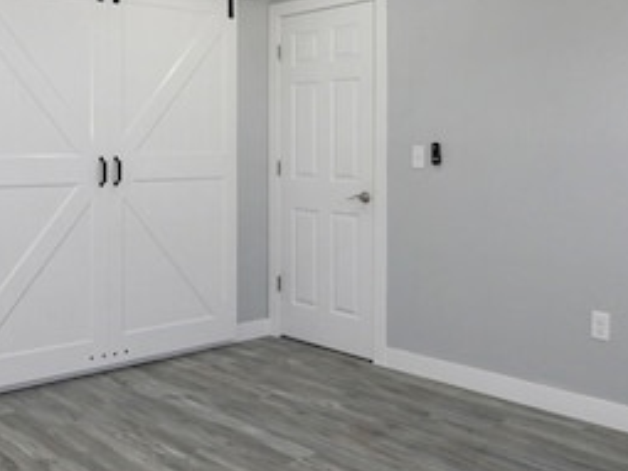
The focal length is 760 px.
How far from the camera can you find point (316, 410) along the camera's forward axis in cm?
396

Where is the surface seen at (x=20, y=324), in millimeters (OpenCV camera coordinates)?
(-1614, 485, 4076)

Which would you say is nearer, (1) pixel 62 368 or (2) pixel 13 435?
(2) pixel 13 435

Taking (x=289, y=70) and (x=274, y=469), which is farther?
(x=289, y=70)

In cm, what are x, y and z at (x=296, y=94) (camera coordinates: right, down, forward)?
(-13, -96, 512)

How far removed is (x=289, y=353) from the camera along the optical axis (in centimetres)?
499

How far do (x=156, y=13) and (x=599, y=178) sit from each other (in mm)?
2655

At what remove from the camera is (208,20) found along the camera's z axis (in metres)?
4.80

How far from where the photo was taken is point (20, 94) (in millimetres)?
3932

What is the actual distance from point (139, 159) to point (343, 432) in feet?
6.54

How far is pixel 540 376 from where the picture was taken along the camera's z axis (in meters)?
4.11

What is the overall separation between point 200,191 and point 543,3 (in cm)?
231

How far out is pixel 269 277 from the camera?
17.7 ft

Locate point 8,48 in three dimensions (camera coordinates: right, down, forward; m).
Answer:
(-1.66, -1.01, 3.85)

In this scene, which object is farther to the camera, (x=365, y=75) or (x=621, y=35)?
(x=365, y=75)

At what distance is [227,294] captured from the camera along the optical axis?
5110mm

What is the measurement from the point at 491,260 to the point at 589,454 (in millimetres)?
1069

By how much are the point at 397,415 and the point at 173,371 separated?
1.38m

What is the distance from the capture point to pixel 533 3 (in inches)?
155

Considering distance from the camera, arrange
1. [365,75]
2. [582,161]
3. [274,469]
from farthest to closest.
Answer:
[365,75] > [582,161] > [274,469]

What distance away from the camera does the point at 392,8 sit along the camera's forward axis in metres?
4.49

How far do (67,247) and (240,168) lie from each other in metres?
1.38

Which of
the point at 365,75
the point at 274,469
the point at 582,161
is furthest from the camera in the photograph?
the point at 365,75
